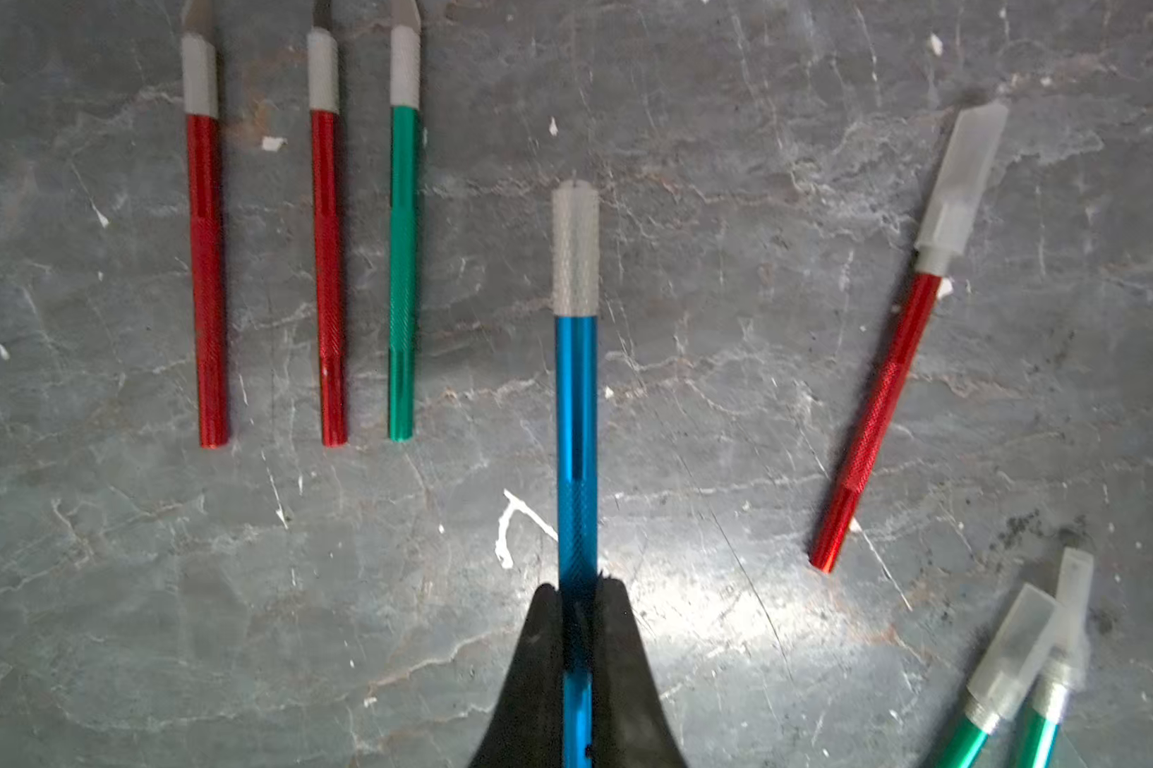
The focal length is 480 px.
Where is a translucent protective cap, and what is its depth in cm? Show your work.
Location: (1016, 653)
Endpoints: (985, 708), (1049, 596)
Span in the image = sqrt((1049 - 985)^2 + (708 - 596)^2) = 129 px
Physical span: about 4.0 cm
Depth = focal length * physical span / span in the image = 480 * 4.0 / 129 = 14.9 cm
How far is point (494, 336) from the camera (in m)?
0.152
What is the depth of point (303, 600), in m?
0.161
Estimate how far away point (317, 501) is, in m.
0.157
